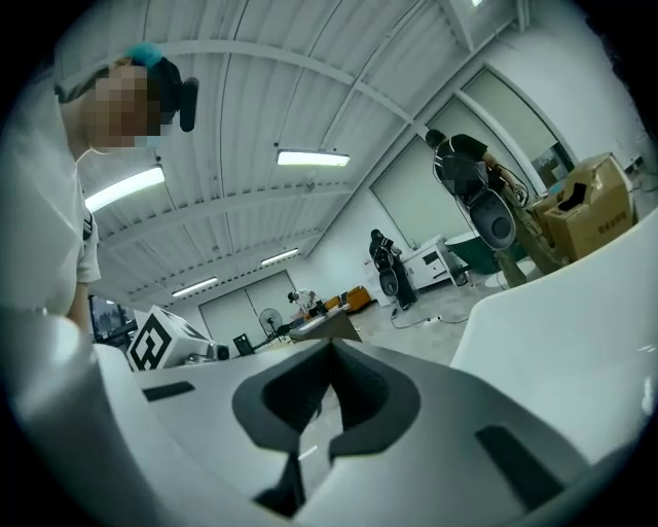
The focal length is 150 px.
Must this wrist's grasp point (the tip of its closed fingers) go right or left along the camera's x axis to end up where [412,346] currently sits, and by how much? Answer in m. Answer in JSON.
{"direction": "right", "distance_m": 0.910}

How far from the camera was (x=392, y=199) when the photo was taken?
3.210 metres

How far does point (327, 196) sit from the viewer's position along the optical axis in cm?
367.2

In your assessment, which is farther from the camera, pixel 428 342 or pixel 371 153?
pixel 371 153

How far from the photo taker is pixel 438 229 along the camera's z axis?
2647 mm

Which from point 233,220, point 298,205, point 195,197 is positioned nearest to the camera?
point 195,197

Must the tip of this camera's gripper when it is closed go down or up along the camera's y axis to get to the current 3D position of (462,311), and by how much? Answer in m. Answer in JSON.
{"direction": "down", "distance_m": 0.511}

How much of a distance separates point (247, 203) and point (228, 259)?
2045 mm

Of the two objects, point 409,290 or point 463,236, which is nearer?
point 463,236

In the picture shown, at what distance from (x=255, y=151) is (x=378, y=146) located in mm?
2407

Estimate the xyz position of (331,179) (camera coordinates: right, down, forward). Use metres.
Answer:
(0.007, -1.808, 3.144)

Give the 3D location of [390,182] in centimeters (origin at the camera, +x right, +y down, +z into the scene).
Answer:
(131.0, -177.7, 311.0)

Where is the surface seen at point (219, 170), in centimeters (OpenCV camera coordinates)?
(-146.3, -120.9, 159.8)

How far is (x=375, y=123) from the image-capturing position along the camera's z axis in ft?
6.958

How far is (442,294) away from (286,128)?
334.7 centimetres

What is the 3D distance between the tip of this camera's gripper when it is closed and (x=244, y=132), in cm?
224.7

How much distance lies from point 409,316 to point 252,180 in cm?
326.9

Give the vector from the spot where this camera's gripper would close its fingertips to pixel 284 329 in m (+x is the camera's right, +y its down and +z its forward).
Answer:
(-1.595, 2.243, 4.832)

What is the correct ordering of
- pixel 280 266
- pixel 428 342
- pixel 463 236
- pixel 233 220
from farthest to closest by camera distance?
pixel 280 266
pixel 233 220
pixel 463 236
pixel 428 342

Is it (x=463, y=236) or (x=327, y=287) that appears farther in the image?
(x=327, y=287)

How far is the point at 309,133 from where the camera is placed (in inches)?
72.63

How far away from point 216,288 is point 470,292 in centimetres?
644.4

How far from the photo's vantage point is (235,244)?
3.356 m

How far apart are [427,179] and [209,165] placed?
352.8cm

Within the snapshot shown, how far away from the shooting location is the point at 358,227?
418.1 centimetres

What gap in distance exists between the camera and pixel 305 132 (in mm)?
1793

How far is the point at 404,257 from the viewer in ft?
9.277
